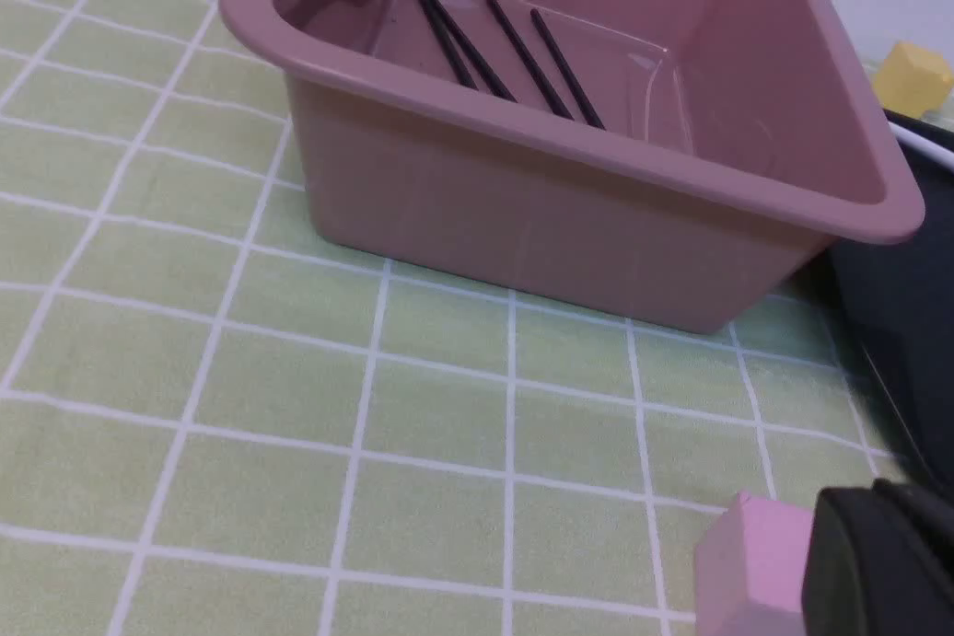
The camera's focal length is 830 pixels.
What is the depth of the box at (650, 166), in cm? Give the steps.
True span ~ 20.7 cm
Endpoints: (303, 166), (908, 166)
Span in pixels = 908 - 303 = 605 px
Depth = focal length * true span / span in pixels = 830 * 20.7 / 605 = 28.4 cm
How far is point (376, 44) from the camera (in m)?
0.406
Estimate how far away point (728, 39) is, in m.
0.445
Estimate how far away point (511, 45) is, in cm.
45.0
